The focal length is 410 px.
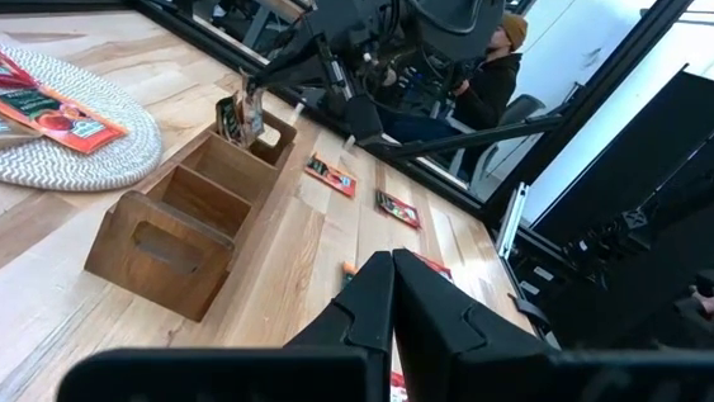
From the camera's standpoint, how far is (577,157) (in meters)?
3.21

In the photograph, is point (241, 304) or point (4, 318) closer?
point (4, 318)

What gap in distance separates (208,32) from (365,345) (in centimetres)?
78.8

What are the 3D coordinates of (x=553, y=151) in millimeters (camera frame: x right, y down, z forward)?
(356, -90, 742)

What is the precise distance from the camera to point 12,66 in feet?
1.14

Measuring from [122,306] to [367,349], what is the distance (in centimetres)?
24.1

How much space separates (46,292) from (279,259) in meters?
0.17

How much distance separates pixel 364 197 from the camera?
1.908ft

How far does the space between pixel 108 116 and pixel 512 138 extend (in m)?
0.63

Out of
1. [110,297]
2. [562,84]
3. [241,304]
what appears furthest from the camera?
[562,84]

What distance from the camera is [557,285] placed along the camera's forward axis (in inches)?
34.47

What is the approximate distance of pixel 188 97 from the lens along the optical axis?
521mm

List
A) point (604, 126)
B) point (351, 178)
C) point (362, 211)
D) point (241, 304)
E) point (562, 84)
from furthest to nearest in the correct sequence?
point (562, 84) → point (604, 126) → point (351, 178) → point (362, 211) → point (241, 304)

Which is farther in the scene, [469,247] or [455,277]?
[469,247]

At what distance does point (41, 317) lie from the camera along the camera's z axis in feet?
0.71

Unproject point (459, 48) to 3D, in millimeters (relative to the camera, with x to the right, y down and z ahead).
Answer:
(77, -114, 306)

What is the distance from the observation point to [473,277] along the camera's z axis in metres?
0.58

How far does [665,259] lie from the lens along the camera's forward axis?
2.555ft

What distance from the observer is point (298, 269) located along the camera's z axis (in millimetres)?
371

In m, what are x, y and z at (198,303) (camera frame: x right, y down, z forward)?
(-0.101, 0.065, 0.260)

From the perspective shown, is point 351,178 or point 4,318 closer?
point 4,318

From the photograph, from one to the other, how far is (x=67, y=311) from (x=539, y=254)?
2.645 feet

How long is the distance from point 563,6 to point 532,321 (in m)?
3.64
